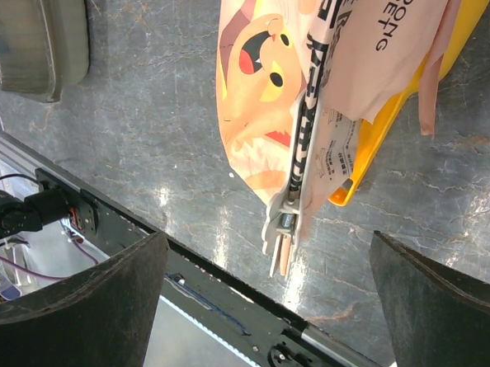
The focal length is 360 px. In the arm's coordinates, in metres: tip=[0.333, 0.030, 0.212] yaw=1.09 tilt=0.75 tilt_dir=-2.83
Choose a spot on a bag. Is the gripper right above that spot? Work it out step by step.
Bag: at (286, 91)
Where the gripper would land: (398, 143)
Offset right in the image: about -0.045 m
Offset up in the image: about 0.051 m
Image right, in the arm's axes = (cos(yaw), sin(yaw)) = (cos(1.09), sin(1.09)) = (0.462, 0.887)
Image up, in the arm's axes = (-sin(yaw), cos(yaw)) = (-0.887, 0.462)
Move = offset right * image right + offset up * image up = -0.045 * (0.462, 0.887) + 0.051 * (-0.887, 0.462) = (-0.066, -0.016) m
New position = tip + move = (0.333, 0.030) + (-0.066, -0.016) = (0.267, 0.014) m
Distance to move = sqrt((-0.066)^2 + (-0.016)^2) = 0.068 m
Lined up (within 0.02 m)? 0.068 >= 0.02, so no
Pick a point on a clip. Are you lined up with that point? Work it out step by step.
Clip: at (284, 231)
Where the gripper would land: (398, 143)
Offset right in the image: about -0.031 m
Offset up in the image: about -0.032 m
Image right, in the arm's axes = (cos(yaw), sin(yaw)) = (cos(1.09), sin(1.09)) = (0.462, 0.887)
Image up, in the arm's axes = (-sin(yaw), cos(yaw)) = (-0.887, 0.462)
Move = offset right * image right + offset up * image up = -0.031 * (0.462, 0.887) + (-0.032) * (-0.887, 0.462) = (0.014, -0.042) m
New position = tip + move = (0.333, 0.030) + (0.014, -0.042) = (0.347, -0.012) m
Distance to move = sqrt(0.014^2 + (-0.042)^2) = 0.044 m
Lined up (within 0.02 m)? 0.044 >= 0.02, so no
